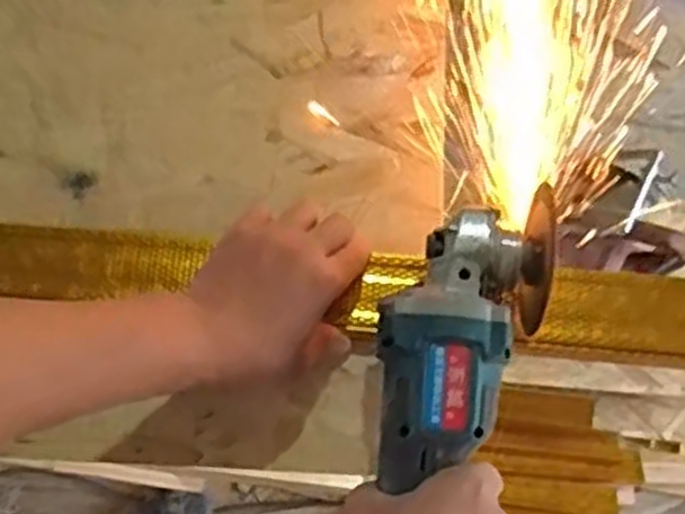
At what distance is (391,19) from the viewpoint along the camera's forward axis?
2.047 feet

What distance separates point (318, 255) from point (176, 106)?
0.609ft

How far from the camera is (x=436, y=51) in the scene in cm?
61.8

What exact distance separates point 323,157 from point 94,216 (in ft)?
0.538

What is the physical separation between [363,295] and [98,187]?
20.1 cm

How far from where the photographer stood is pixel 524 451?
4.149ft

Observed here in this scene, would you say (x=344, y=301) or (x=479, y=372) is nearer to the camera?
(x=479, y=372)

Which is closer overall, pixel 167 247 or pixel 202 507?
pixel 167 247

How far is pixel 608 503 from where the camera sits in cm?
129.6

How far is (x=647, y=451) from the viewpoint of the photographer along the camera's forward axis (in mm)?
1315

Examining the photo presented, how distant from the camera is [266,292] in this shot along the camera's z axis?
18.78 inches

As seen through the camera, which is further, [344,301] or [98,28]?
[98,28]

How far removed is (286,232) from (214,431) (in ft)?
0.470

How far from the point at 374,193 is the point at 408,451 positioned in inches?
7.54

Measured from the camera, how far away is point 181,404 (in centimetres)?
54.9

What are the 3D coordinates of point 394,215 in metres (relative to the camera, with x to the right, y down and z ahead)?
(0.033, -0.027, 0.593)

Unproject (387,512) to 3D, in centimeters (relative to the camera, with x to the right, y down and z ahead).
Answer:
(2.2, 13.4, 45.4)

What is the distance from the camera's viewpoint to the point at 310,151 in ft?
1.970

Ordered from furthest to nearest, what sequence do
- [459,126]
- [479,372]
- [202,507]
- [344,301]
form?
[202,507] > [459,126] > [344,301] > [479,372]

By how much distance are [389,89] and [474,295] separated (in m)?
0.193

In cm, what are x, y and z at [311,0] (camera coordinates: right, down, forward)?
(-2.5, -18.4, 63.2)

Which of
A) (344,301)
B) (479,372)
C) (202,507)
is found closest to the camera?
(479,372)

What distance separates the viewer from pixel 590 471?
4.248ft
